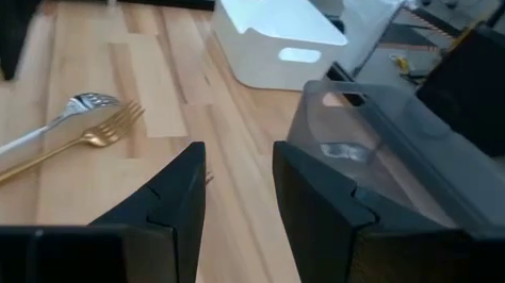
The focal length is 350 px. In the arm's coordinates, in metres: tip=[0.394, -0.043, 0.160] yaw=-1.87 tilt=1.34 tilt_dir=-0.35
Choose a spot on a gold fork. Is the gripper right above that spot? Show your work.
Gold fork: pixel (103, 134)
Spot straight below the gripper: below the picture
Error right in the picture ≈ -0.077 m
Error up in the picture ≈ 0.167 m
Picture right, in the arm's axes = (cos(yaw), sin(yaw)) = (cos(-1.87), sin(-1.87)) = (-0.295, -0.956)
Picture up, in the arm's axes = (-sin(yaw), cos(yaw)) = (0.956, -0.295)
Move = error right × picture right + error up × picture up = -0.077 × (-0.295, -0.956) + 0.167 × (0.956, -0.295) = (0.182, 0.024) m
Goal = tip + move = (0.394, -0.043) + (0.182, 0.024) = (0.576, -0.019) m
Length of the move = √(0.182² + 0.024²) = 0.184 m
Lined up (within 0.02 m)? 0.184 ≥ 0.02, so no
